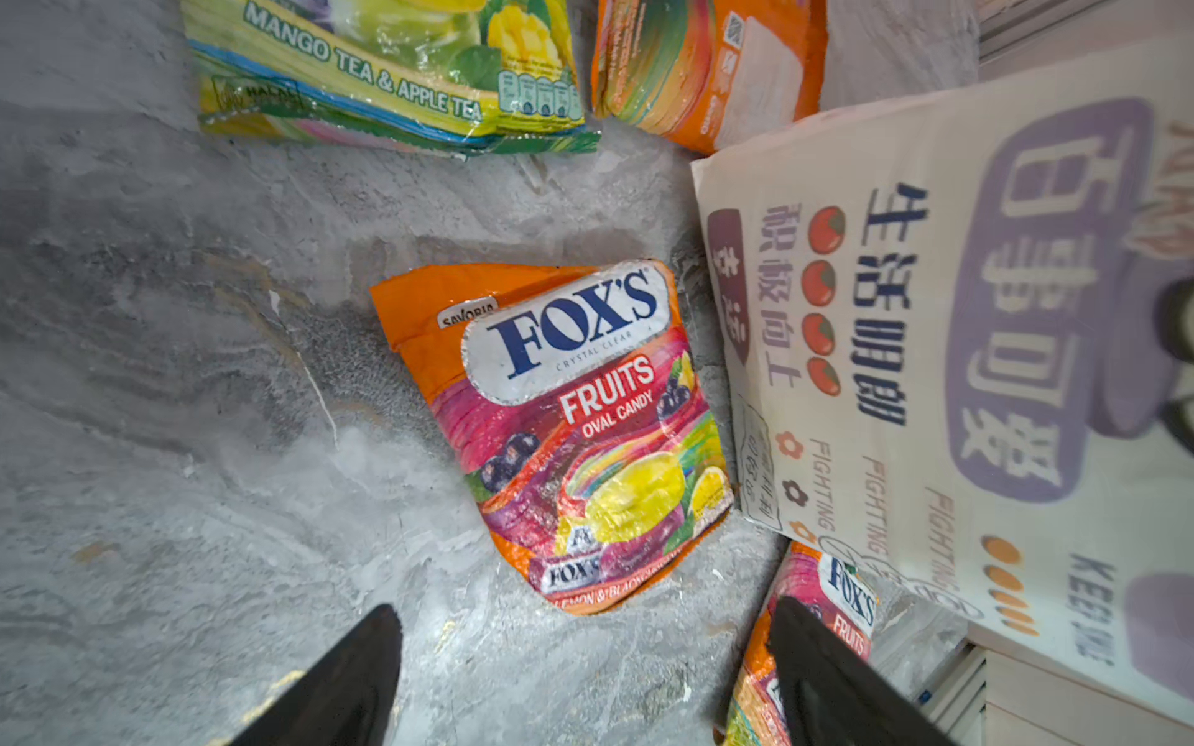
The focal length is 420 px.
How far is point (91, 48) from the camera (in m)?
0.112
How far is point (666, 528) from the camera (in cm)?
18.3
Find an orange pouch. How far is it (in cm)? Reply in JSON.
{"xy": [549, 359], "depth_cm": 15.6}
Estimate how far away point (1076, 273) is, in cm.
10.0
